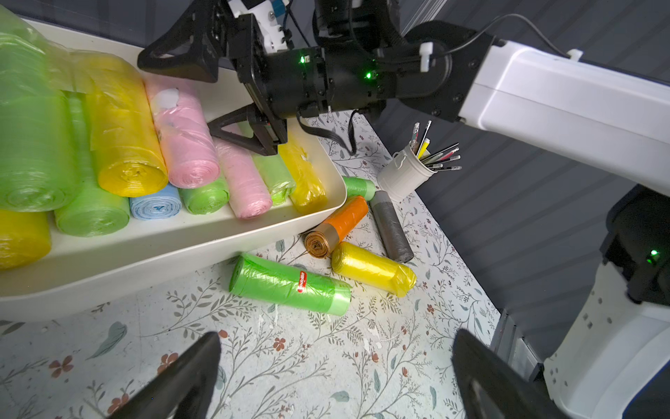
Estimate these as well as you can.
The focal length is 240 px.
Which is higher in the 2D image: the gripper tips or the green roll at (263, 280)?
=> The green roll at (263, 280) is higher in the 2D image.
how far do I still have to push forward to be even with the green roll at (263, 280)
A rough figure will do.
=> Roughly 13 cm ahead of the tips.
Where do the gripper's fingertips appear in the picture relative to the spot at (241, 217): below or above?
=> The gripper's fingertips appear below the spot at (241, 217) in the picture.
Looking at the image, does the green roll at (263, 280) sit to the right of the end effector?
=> no
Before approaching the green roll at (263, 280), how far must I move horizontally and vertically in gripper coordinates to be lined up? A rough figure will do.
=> The in-plane displacement from the gripper axis to the green roll at (263, 280) amounts to 8 cm left and 9 cm down.
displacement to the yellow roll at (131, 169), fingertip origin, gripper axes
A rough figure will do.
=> Travel 17 cm left, 3 cm up and 13 cm forward.
